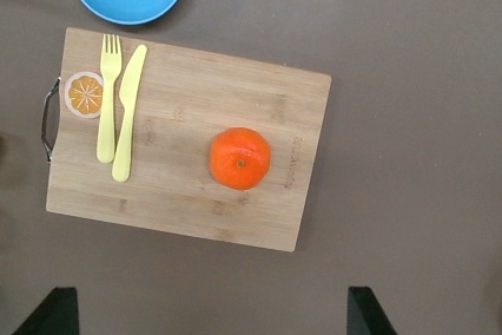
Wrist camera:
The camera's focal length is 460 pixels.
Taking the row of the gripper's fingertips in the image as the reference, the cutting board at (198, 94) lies above it.
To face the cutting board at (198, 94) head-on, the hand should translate 46 millimetres left and 63 millimetres up.
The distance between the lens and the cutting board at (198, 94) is 571 millimetres.
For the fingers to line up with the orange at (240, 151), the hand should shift 7 millimetres right.
